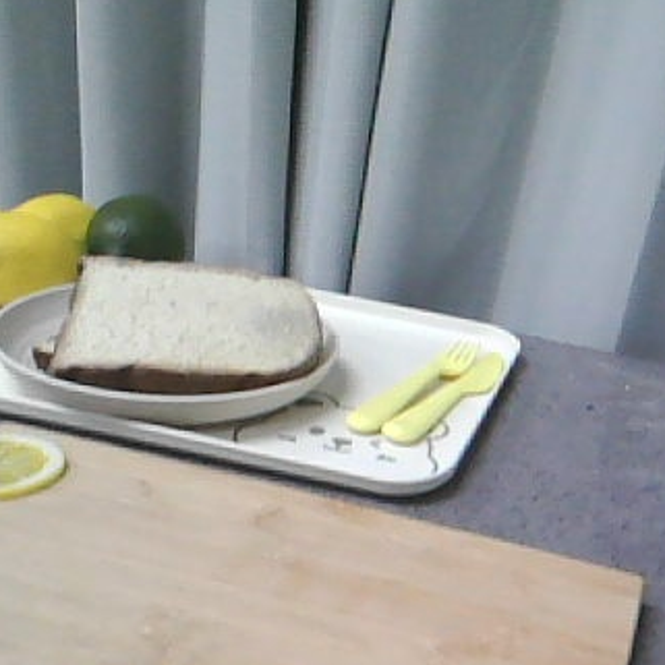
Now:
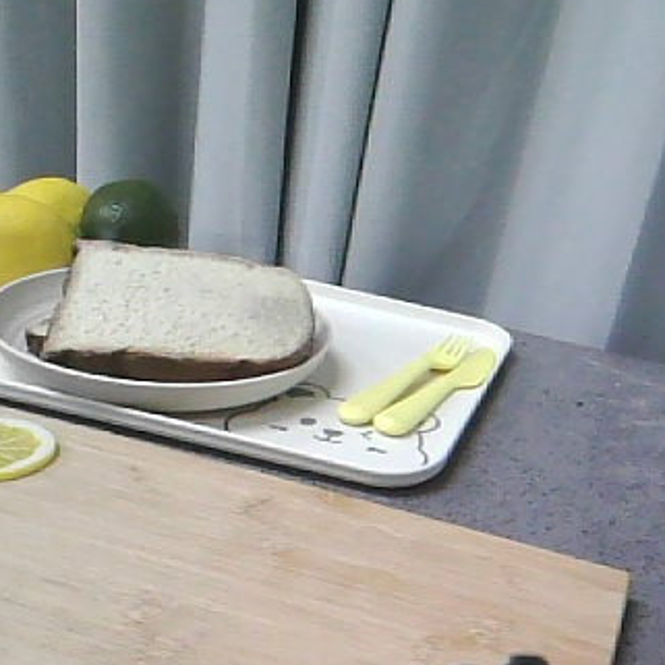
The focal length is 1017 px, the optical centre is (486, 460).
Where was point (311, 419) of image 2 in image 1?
[320, 429]
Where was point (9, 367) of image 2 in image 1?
[16, 384]
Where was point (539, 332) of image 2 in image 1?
[547, 336]
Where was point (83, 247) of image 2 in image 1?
[89, 264]
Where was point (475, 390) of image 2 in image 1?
[484, 396]
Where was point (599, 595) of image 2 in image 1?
[613, 600]
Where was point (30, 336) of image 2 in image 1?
[37, 353]
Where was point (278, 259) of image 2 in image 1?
[285, 269]
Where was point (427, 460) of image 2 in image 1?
[437, 468]
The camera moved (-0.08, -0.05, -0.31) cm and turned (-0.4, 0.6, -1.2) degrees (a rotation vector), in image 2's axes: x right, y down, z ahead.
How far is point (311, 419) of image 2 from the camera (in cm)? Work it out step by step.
Same point in image 1: (320, 429)
Lens distortion: small
Corrected for the turn = (320, 429) rotated by (0.4, -0.6, 1.2) degrees = (310, 418)
Shift in x = 310 - 311 = -1 px, too small to triangulate
Estimated depth: about 59.1 cm
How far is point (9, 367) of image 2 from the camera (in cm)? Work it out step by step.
Same point in image 1: (16, 384)
Lens distortion: small
Corrected for the turn = (16, 384) rotated by (0.4, -0.6, 1.2) degrees = (5, 366)
Shift in x = 5 - 9 = -4 px, too small to triangulate
Estimated depth: about 58.4 cm
